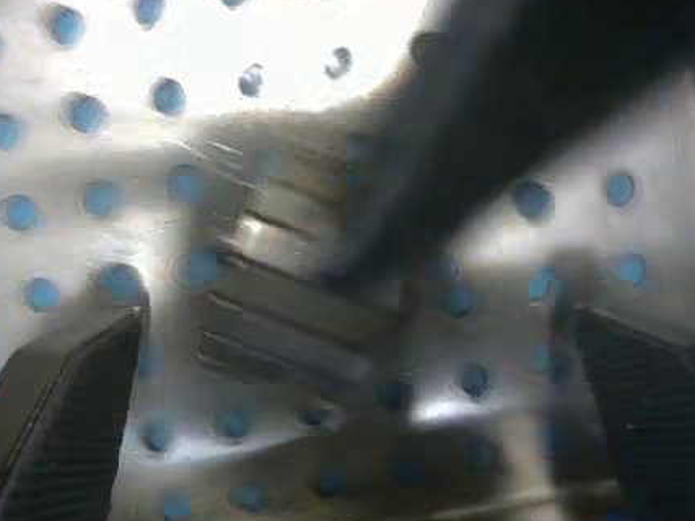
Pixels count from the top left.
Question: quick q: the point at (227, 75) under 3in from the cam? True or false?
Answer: False.

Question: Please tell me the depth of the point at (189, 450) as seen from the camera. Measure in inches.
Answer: I'd say 4.4in.

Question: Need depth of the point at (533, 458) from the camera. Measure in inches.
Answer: About 4.4in.

